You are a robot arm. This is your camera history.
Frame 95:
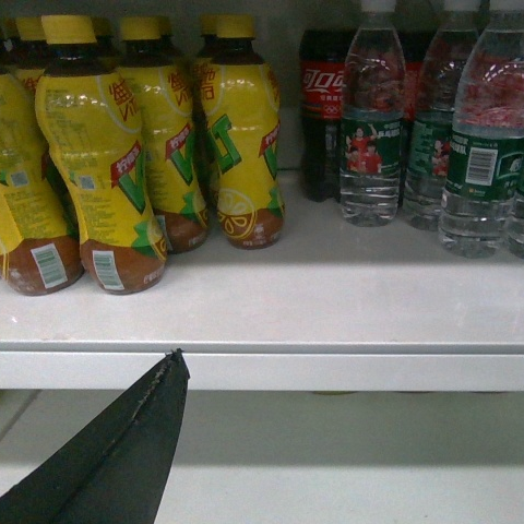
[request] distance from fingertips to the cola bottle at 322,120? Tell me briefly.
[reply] That's about 16.7 in.
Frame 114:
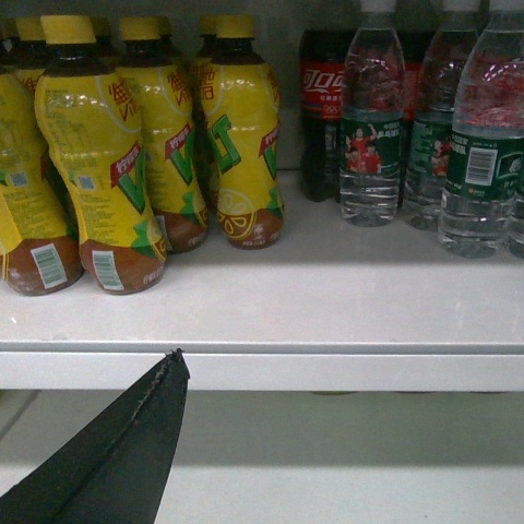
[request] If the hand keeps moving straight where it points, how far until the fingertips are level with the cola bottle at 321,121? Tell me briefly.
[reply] About 16.7 in.
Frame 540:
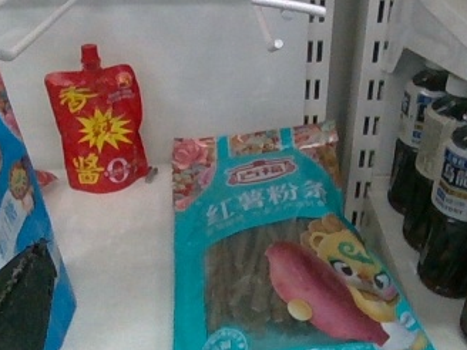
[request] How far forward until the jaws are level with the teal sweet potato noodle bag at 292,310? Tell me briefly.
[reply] Looks like 9.5 in.
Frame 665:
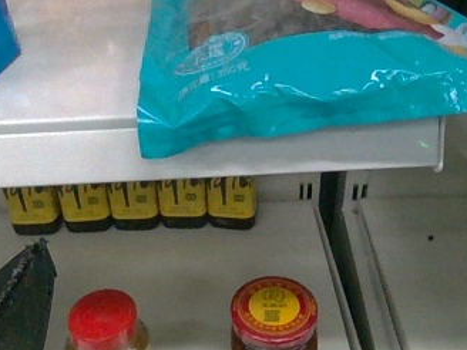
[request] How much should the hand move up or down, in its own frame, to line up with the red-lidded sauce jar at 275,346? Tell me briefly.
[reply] I'd say 11.4 in down.
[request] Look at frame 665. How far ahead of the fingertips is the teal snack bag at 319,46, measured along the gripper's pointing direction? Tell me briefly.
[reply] 7.9 in forward.
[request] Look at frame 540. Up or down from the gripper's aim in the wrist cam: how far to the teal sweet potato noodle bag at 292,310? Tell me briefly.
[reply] Around 10.8 in down, I think.
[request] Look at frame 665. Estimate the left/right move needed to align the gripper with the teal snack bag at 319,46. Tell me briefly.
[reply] Approximately 1.5 in to the right.
